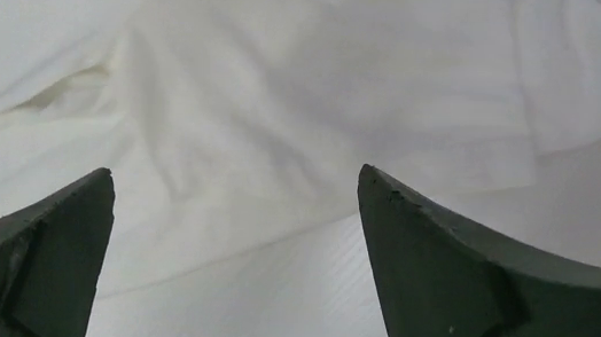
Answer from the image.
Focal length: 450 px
Q: am I lined up on the white cloth at [260, 45] to within 24 millimeters
[A] No [B] Yes
A: A
Q: How much reach is still needed along the approach axis to get level with the white cloth at [260, 45]?
[A] 105 millimeters [B] 198 millimeters [C] 373 millimeters [D] 702 millimeters
A: A
